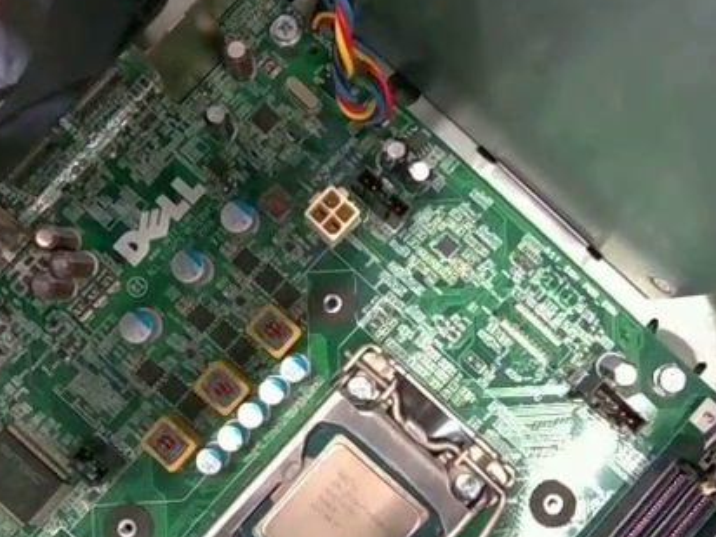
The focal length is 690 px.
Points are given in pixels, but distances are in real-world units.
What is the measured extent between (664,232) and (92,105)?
14.1cm

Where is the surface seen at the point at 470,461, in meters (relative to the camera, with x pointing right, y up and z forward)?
(0.028, -0.048, 0.169)

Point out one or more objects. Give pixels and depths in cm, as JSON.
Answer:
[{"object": "motherboard", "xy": [157, 308], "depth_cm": 17.3}, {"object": "cpu", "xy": [338, 520], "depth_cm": 16.3}]

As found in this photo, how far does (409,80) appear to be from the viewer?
18.9 cm

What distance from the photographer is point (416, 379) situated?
0.563 ft

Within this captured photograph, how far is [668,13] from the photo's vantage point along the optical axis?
9.9cm

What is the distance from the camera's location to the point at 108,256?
174 mm

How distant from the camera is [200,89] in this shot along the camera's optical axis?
0.180 meters

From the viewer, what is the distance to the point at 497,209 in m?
0.179

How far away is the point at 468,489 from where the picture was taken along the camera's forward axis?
169mm

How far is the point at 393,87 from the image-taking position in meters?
0.189

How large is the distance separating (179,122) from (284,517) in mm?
102

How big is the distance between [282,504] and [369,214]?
75 millimetres

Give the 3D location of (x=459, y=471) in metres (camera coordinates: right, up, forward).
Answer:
(0.025, -0.051, 0.169)

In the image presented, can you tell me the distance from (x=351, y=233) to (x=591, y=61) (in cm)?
7.5
